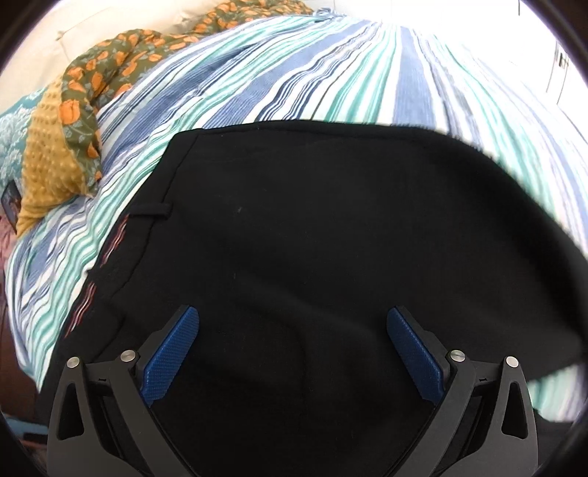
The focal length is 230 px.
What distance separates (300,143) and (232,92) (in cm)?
17.9

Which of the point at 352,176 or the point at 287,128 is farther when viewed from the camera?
the point at 287,128

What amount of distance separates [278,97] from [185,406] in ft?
0.97

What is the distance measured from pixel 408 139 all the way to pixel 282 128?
0.12 m

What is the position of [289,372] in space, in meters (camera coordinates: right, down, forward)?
(-0.001, 0.059, 0.091)

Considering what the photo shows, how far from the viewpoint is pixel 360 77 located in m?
0.24

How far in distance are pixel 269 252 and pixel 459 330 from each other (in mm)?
115

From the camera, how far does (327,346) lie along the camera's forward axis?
0.10m

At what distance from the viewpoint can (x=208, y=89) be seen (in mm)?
281

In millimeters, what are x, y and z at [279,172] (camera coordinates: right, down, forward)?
(-9, -50, 157)

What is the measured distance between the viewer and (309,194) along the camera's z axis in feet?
0.47

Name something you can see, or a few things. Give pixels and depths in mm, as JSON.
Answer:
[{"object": "striped bedspread", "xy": [294, 73], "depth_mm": 260}]

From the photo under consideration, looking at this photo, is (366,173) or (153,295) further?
(366,173)

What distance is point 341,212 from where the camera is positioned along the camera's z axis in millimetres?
134

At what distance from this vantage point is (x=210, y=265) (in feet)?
0.41

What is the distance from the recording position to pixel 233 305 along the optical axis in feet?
0.36

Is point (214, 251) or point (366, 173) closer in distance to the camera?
point (214, 251)

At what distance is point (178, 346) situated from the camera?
0.269 ft
